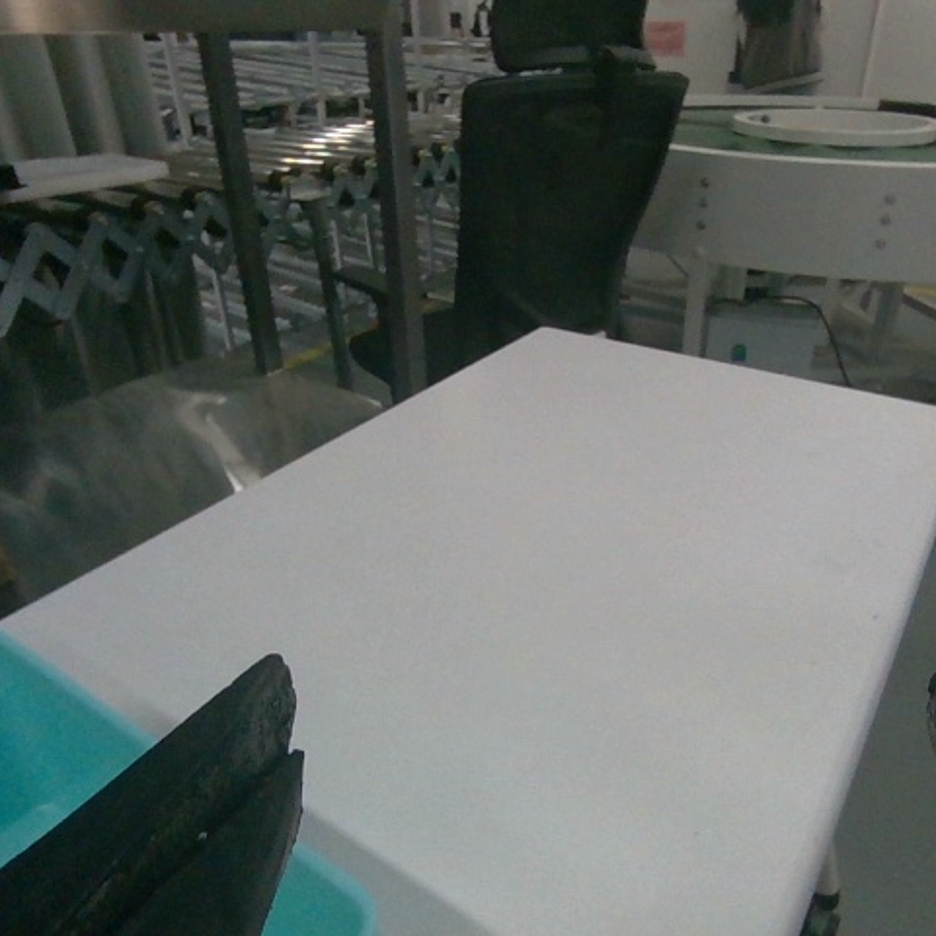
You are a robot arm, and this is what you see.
Question: Along the tool's pointing axis, how far past the tip is the blue box seen at x=28, y=782?
[A] 10 cm
[B] 16 cm
[C] 25 cm
Answer: [B] 16 cm

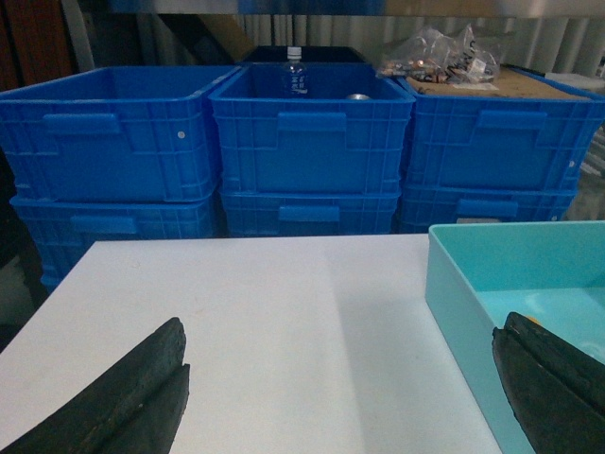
Question: Along the tool's pointing axis, how far past the tip is the blue box seen at x=455, y=284?
[A] 23 cm
[B] 44 cm
[C] 84 cm
[D] 12 cm
Answer: [A] 23 cm

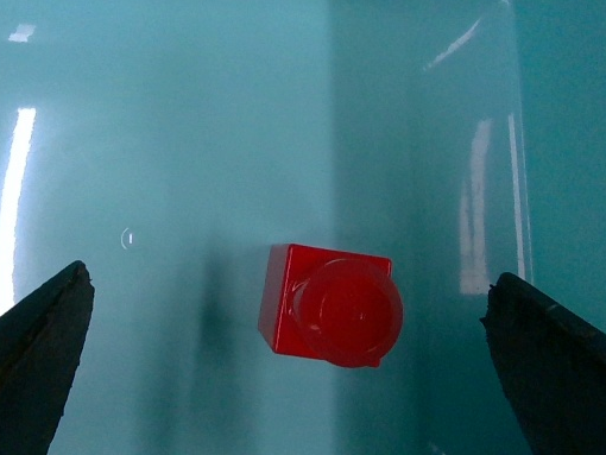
Question: Along the tool's pointing axis, how far past the tip is the red block seen at x=332, y=304? Roughly is fine.
Answer: 1 cm.

